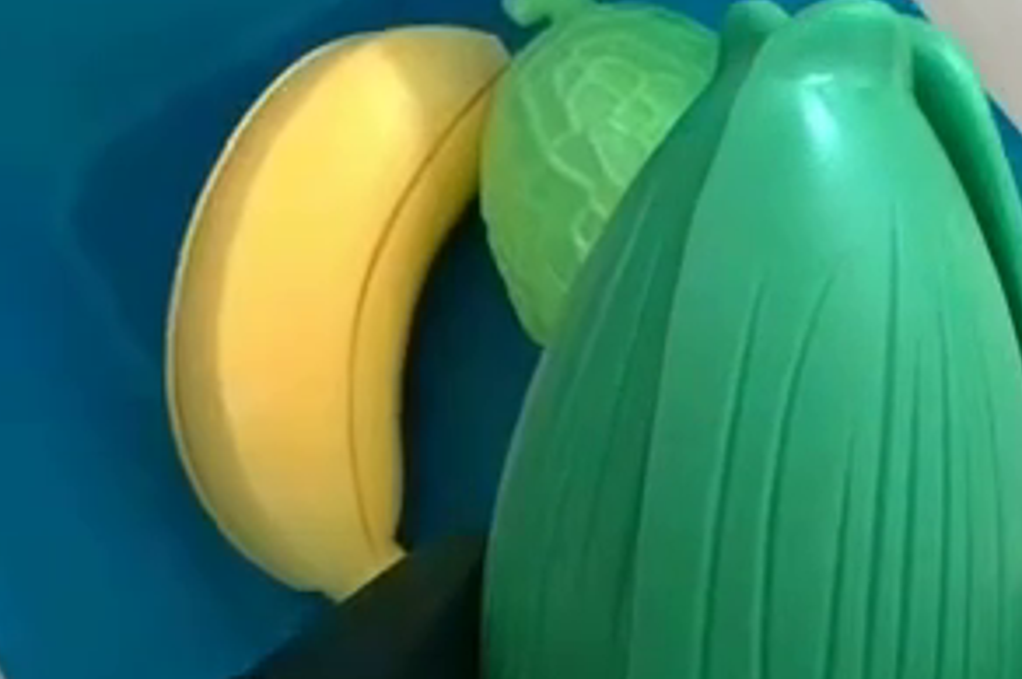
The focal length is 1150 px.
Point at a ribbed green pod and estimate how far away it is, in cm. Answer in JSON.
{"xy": [771, 554], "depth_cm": 8.3}
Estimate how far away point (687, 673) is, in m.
0.08
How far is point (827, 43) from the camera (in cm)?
9.3
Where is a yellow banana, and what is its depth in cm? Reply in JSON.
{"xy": [341, 187], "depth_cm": 16.3}
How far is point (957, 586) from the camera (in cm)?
8.6
